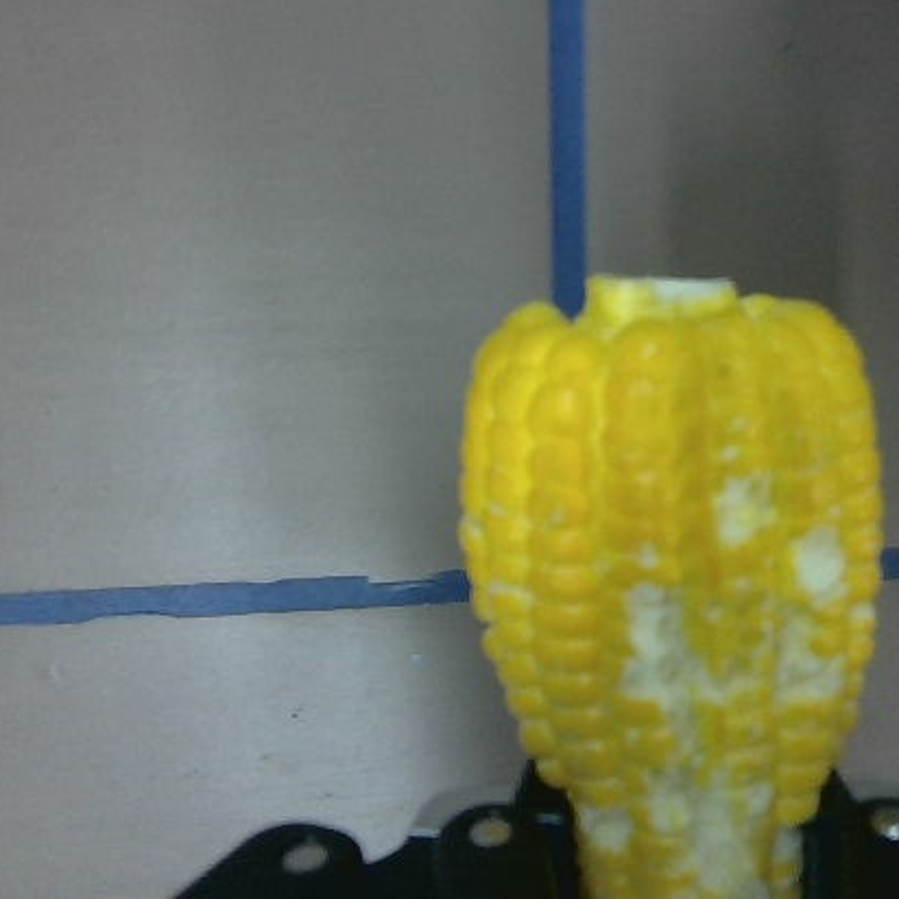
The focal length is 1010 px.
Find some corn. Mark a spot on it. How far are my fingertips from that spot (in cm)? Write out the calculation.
Where the fingertips would meet: at (662, 741), depth ≈ 16.0 cm
Corn: at (673, 507), depth ≈ 11.3 cm
Ahead = object depth − fingertip depth = 11.3 − 16.0 = -4.7 cm
Right of the fingertips ≈ -0.2 cm
Down from the fingertips ≈ -4.4 cm
Total distance = √(ahead² + right² + down²) = √((-4.7)² + (-0.2)² + (-4.4)²) = 6.4 cm
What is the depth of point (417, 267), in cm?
31.1
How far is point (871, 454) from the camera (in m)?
0.121
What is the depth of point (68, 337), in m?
0.307
